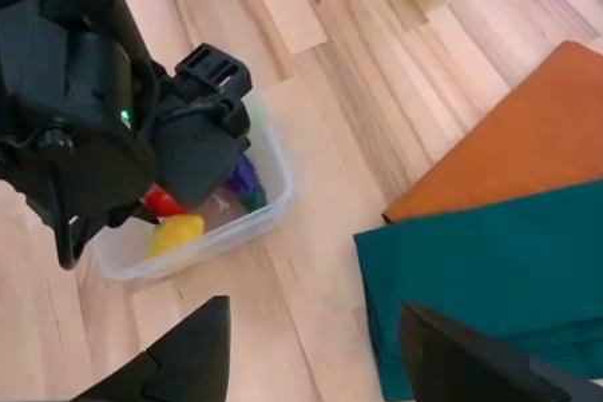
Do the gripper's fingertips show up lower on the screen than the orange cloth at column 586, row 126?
Yes.
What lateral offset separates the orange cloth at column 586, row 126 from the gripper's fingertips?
From here, 9.7 in right.
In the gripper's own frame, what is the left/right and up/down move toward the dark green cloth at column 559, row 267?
It's 7.9 in right and 2.8 in down in the gripper's frame.
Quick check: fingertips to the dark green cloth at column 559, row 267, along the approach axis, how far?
7.6 in in the pointing direction.
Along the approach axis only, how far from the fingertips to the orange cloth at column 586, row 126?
10.5 in forward.
